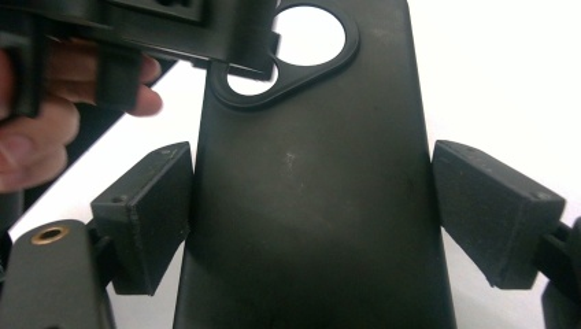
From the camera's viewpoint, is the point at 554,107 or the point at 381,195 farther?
the point at 554,107

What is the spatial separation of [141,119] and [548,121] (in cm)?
39.2

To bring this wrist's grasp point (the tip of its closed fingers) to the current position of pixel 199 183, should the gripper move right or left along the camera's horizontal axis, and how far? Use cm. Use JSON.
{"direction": "left", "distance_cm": 3.4}

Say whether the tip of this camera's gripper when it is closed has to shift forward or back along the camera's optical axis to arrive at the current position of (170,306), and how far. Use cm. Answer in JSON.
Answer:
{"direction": "forward", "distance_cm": 8.3}

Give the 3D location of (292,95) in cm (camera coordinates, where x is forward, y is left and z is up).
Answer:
(8.9, -0.1, 2.1)

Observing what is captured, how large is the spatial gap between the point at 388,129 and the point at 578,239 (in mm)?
47

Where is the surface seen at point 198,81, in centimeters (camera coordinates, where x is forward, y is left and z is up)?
(36.8, 11.4, 10.2)

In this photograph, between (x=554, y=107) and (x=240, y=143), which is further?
(x=554, y=107)

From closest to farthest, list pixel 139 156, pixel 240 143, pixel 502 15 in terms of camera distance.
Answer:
pixel 240 143
pixel 502 15
pixel 139 156

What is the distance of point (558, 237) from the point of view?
0.203 ft

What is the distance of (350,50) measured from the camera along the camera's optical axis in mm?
93

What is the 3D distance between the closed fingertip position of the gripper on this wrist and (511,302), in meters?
0.100

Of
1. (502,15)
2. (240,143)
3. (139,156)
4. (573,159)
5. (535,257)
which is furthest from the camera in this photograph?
(139,156)

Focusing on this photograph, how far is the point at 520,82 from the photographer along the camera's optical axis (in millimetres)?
184

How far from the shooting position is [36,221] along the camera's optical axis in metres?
0.338

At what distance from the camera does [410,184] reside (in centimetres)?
8.1

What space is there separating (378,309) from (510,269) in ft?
0.099

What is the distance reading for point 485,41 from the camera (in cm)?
21.5

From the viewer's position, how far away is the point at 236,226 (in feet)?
0.252

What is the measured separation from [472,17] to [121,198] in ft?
0.918

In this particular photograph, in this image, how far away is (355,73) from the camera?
92mm

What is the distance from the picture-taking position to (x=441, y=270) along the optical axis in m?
0.076

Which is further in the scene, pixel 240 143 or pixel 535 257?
pixel 240 143

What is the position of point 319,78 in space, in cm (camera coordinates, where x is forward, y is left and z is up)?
(9.1, -0.9, 2.6)

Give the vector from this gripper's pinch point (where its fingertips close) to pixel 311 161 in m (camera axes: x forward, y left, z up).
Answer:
(-0.030, 0.003, 0.007)

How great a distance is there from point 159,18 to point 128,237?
5.5 centimetres

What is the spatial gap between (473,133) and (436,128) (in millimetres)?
21
